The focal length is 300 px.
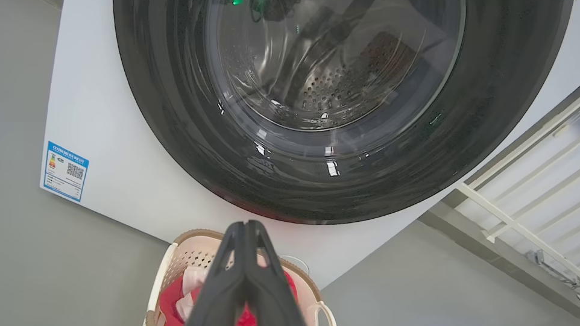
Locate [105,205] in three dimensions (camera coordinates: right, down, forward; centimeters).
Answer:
(-32.5, 7.5, 48.2)

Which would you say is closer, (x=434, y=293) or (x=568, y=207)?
(x=434, y=293)

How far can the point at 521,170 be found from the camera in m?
1.418

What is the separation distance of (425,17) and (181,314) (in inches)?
19.96

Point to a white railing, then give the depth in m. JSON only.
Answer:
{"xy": [551, 208], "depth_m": 1.457}

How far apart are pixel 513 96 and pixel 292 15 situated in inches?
10.25

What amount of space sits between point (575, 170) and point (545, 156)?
14.3cm

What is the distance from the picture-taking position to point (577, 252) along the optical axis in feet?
5.141

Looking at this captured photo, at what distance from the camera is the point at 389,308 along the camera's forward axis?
829 millimetres

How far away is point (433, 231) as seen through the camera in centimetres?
144.5

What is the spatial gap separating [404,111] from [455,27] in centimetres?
10.7

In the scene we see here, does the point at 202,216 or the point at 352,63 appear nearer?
the point at 352,63

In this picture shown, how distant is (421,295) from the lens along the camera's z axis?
3.216 feet

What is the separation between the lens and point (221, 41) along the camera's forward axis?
360 millimetres

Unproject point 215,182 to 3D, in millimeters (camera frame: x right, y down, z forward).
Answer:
(-106, 28, 409)

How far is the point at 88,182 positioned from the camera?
0.453 meters

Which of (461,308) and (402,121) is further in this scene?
(461,308)

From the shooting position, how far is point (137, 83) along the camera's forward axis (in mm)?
333
